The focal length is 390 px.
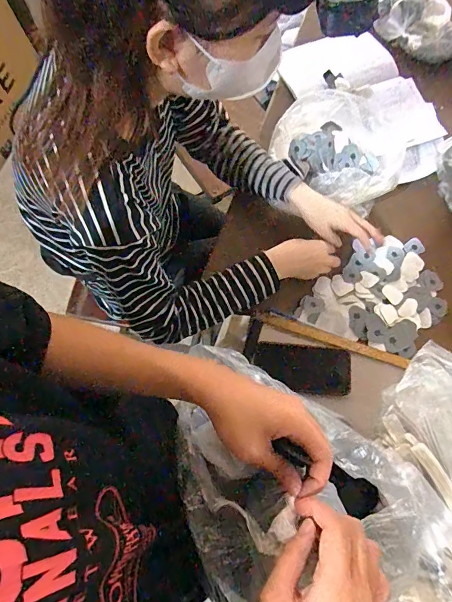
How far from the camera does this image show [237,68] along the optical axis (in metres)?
0.398

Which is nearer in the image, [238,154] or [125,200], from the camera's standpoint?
[125,200]

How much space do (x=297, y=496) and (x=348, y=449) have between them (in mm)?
90

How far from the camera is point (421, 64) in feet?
2.957

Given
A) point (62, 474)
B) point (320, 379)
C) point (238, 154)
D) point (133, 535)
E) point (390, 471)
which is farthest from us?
point (238, 154)

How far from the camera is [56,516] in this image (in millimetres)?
242

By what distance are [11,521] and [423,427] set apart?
0.472 metres

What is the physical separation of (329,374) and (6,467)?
0.528 m

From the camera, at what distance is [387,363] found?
26.19 inches

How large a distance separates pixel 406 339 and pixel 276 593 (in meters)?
0.505

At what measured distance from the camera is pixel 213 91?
0.440 meters

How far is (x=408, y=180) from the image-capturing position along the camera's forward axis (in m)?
0.807

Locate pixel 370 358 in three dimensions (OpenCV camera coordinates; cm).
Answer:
(24.9, 9.9, 66.6)

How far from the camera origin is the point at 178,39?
1.151 ft

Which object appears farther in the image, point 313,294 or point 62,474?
point 313,294

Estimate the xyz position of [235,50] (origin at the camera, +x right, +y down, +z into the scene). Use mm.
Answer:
(9, -237, 366)

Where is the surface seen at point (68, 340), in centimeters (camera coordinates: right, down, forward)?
(-14.8, 3.7, 36.4)

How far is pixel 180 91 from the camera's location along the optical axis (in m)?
0.441

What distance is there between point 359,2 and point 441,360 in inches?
17.93

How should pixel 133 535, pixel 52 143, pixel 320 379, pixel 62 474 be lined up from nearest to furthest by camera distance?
pixel 62 474, pixel 133 535, pixel 52 143, pixel 320 379

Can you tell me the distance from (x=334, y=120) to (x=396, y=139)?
0.144 metres

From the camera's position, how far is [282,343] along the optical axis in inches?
26.69
